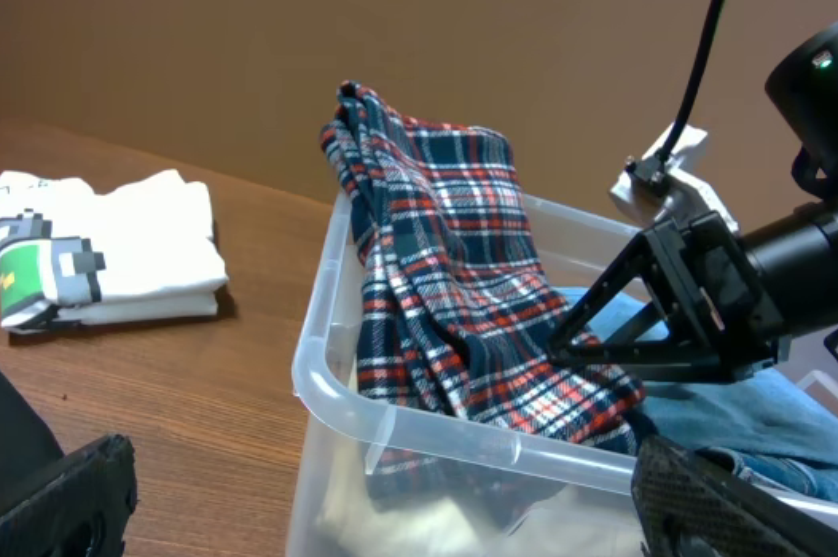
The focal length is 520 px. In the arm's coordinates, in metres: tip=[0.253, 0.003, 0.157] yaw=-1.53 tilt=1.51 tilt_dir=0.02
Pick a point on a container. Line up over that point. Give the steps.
Container: pixel (346, 521)
Where the gripper would land: below the picture
Error right in the picture ≈ 0.021 m
Error up in the picture ≈ 0.080 m
Picture right, in the arm's axes = (cos(yaw), sin(yaw)) = (cos(-1.53), sin(-1.53)) = (0.041, -0.999)
Picture up, in the arm's axes = (-sin(yaw), cos(yaw)) = (0.999, 0.041)
Move = error right · picture right + error up · picture up = 0.021 · (0.041, -0.999) + 0.080 · (0.999, 0.041) = (0.081, -0.018) m
New position = tip + move = (0.253, 0.003) + (0.081, -0.018) = (0.334, -0.015) m
Length of the move = √(0.081² + (-0.018)²) = 0.083 m
Lined up before the move (within 0.02 m)? 0.083 ≥ 0.02, so no
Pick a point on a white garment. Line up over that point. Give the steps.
White garment: pixel (105, 258)
Where the gripper would land: below the picture
Error right in the picture ≈ -0.156 m
Error up in the picture ≈ 0.240 m
Picture right, in the arm's axes = (cos(yaw), sin(yaw)) = (cos(-1.53), sin(-1.53)) = (0.041, -0.999)
Picture up, in the arm's axes = (-sin(yaw), cos(yaw)) = (0.999, 0.041)
Move = error right · picture right + error up · picture up = -0.156 · (0.041, -0.999) + 0.240 · (0.999, 0.041) = (0.233, 0.166) m
New position = tip + move = (0.253, 0.003) + (0.233, 0.166) = (0.486, 0.169) m
Length of the move = √(0.233² + 0.166²) = 0.286 m
Lined up before the move (within 0.02 m)? 0.286 ≥ 0.02, so no
